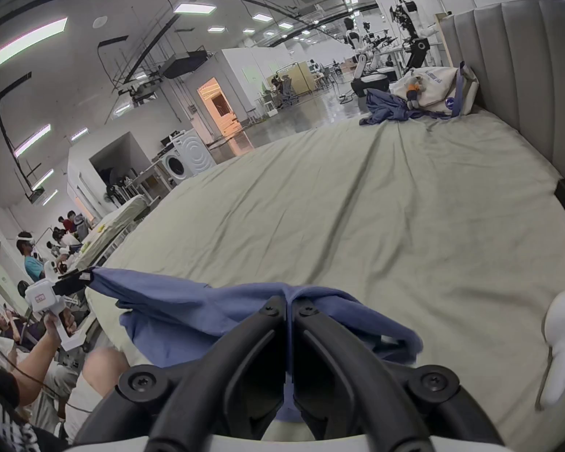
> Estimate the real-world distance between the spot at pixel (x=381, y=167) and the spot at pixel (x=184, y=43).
324.1 inches
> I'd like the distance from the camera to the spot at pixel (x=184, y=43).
185.4 inches
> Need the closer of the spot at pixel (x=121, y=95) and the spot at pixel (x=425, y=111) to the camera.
the spot at pixel (x=425, y=111)
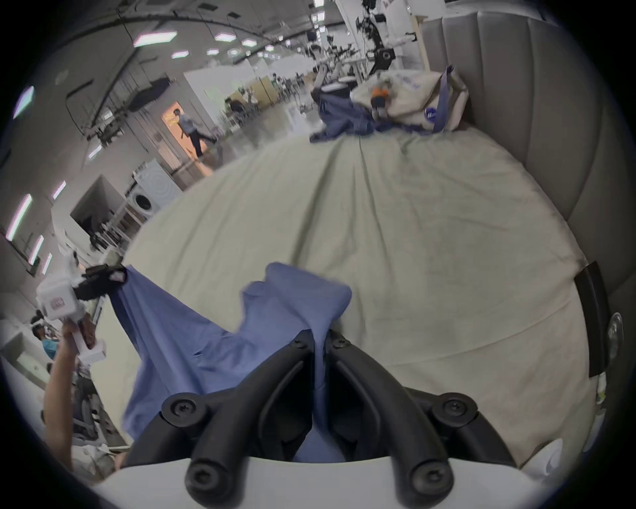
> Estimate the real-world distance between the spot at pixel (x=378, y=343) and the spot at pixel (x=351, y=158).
14.8 inches
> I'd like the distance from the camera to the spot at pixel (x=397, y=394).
2.0 inches
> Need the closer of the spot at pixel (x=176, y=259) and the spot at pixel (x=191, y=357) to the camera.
the spot at pixel (x=191, y=357)
